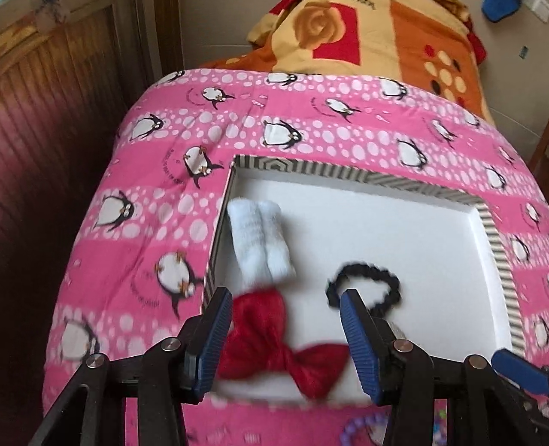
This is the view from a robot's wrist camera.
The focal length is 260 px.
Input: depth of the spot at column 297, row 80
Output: Approx. 39.5 cm
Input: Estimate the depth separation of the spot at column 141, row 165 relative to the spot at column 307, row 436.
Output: Approx. 12.3 cm
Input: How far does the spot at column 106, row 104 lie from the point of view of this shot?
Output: Approx. 41.7 cm
